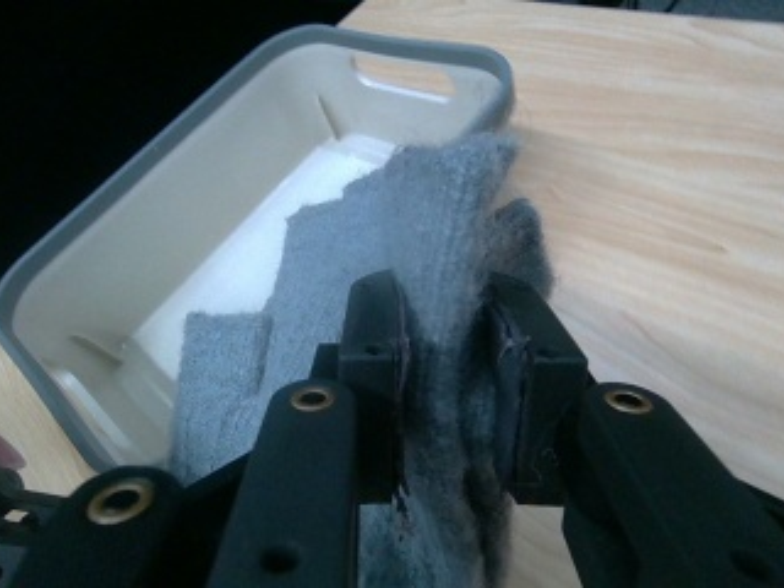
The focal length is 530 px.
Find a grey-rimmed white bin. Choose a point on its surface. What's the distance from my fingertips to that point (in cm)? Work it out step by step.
Where the fingertips would meet: pixel (428, 324), depth ≈ 11.2 cm
Grey-rimmed white bin: pixel (160, 251), depth ≈ 35.6 cm
Ahead = object depth - fingertip depth = 35.6 - 11.2 = 24.4 cm
Right of the fingertips ≈ -16.0 cm
Down from the fingertips ≈ -3.5 cm
Distance = sqrt(ahead^2 + right^2 + down^2) = sqrt(24.4^2 + (-16.0)^2 + (-3.5)^2) = 29.4 cm
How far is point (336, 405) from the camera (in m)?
0.070
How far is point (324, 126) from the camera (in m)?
0.409
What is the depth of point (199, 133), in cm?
34.7
